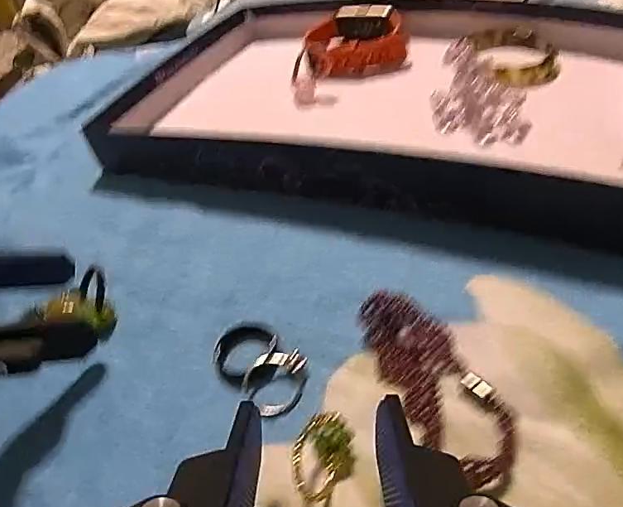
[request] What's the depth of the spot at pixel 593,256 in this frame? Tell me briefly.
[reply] In camera coordinates, the spot at pixel 593,256 has a depth of 16.5 centimeters.
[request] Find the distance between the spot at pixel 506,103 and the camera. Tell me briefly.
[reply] Relative to the camera, the spot at pixel 506,103 sits at a depth of 23.8 centimeters.
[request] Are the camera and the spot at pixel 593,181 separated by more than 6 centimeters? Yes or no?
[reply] Yes
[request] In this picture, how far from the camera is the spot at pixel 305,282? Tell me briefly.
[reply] Seen from the camera, the spot at pixel 305,282 lies at a depth of 18.8 centimeters.
